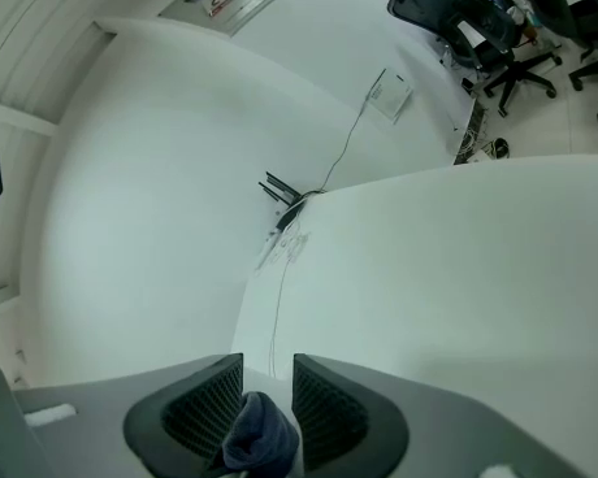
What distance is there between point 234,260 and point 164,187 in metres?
0.599

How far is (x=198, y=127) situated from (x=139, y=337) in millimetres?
1466

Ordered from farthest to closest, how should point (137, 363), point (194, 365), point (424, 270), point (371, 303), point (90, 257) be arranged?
point (137, 363)
point (90, 257)
point (371, 303)
point (424, 270)
point (194, 365)

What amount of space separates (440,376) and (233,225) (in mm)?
1085

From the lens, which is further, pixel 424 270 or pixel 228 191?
pixel 228 191

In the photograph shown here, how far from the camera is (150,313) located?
3.426 ft

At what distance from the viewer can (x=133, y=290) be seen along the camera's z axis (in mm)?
1007

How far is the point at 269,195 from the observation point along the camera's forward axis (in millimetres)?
1091

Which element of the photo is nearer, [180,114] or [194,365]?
[194,365]

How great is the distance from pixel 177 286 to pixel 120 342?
30.10 inches

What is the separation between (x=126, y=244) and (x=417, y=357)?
1445mm

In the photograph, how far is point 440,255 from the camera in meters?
0.153

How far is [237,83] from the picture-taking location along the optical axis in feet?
3.081

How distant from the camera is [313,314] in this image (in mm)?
281

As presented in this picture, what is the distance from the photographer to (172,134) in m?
0.930

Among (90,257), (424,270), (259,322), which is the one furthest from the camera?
(90,257)

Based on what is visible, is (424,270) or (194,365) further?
(424,270)

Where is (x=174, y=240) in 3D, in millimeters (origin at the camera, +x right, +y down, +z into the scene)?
(-729, -1, 1026)

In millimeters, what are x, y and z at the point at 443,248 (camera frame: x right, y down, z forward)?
(124, 6, 153)

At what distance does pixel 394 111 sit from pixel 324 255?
3.376 feet

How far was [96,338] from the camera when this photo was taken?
3.152 ft

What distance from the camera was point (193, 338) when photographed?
44.05 inches

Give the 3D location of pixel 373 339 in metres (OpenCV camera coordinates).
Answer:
(0.069, 0.089, 0.161)
